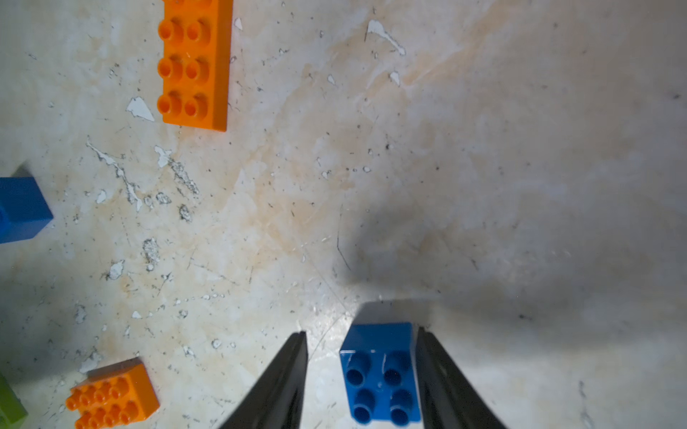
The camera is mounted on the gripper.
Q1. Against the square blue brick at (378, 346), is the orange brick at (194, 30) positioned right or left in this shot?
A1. Left

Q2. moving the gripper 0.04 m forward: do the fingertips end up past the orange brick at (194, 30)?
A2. No

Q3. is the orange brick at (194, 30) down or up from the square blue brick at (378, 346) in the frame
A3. Up

